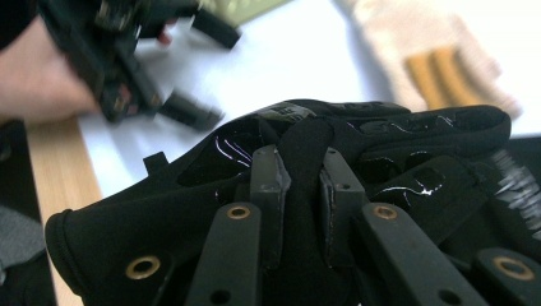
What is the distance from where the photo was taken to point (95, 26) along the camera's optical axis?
0.170 meters

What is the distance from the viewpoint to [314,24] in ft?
0.867

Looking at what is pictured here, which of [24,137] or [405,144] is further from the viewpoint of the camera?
[24,137]

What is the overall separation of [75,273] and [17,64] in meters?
0.186

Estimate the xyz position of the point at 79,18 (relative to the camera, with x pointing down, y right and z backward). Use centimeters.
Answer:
(-8.1, -11.4, -16.5)

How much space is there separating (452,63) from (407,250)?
0.189 metres

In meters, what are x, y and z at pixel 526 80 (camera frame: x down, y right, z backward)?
(-0.053, 0.190, -0.205)

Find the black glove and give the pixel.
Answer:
(193,172)

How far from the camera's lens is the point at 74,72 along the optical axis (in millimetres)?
197

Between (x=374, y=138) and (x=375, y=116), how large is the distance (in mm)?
25

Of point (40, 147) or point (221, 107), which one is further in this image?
point (40, 147)

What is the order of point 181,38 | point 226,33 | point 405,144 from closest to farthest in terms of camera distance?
point 405,144, point 226,33, point 181,38

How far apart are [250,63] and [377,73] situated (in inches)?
4.25

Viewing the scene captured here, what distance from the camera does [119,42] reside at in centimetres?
17.7

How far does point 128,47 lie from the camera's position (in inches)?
7.11

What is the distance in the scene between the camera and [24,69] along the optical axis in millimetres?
194

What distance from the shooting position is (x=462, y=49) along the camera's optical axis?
19.5 cm

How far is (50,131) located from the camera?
0.255 meters
